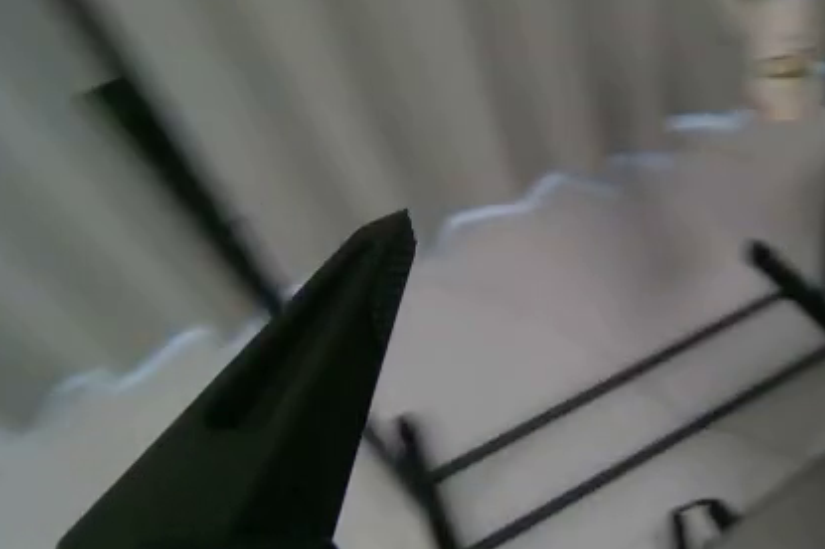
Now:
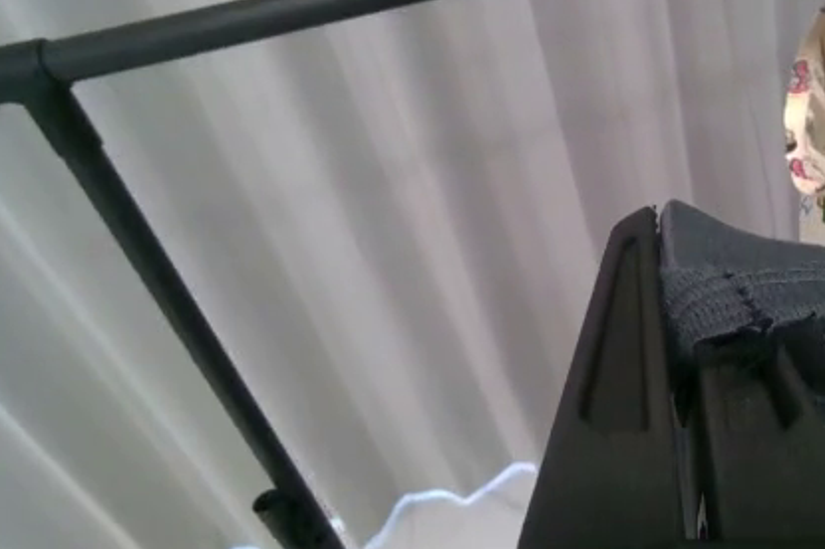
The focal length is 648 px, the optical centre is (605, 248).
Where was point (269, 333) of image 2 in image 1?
[57, 98]
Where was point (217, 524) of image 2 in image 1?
[44, 351]
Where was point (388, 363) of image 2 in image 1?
[224, 132]
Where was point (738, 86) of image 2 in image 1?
out of view
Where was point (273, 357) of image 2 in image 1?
[71, 130]
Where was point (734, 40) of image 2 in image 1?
out of view
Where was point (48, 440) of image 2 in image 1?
out of view
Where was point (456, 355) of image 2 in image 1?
[304, 118]
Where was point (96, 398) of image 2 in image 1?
out of view
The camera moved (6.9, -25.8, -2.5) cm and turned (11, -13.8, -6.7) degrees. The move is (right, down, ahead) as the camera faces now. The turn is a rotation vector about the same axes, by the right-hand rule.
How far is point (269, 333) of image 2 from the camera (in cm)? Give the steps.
Same point in image 1: (57, 98)
Lens distortion: too large to triangulate
Depth ≈ 118.0 cm
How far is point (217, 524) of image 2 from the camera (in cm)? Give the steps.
Same point in image 1: (44, 351)
Lens distortion: too large to triangulate
Depth ≈ 134.5 cm
